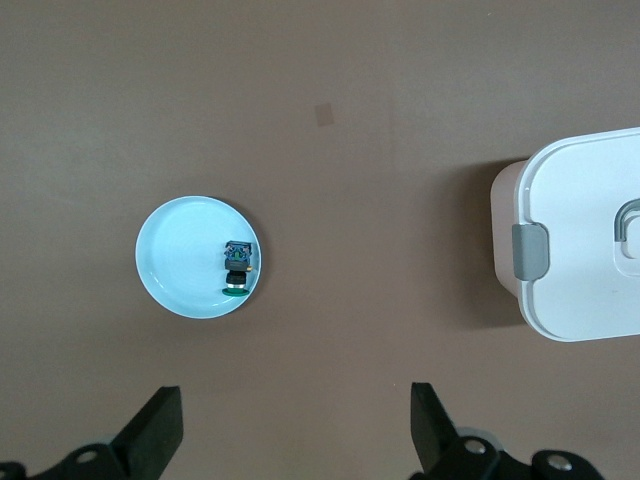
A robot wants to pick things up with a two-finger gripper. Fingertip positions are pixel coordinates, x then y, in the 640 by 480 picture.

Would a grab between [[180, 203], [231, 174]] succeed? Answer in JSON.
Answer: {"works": false, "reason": "finger_hits_object"}

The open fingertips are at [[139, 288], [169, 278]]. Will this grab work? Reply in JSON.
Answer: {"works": true}

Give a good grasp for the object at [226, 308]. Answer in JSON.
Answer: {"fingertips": [[218, 272], [269, 245]]}

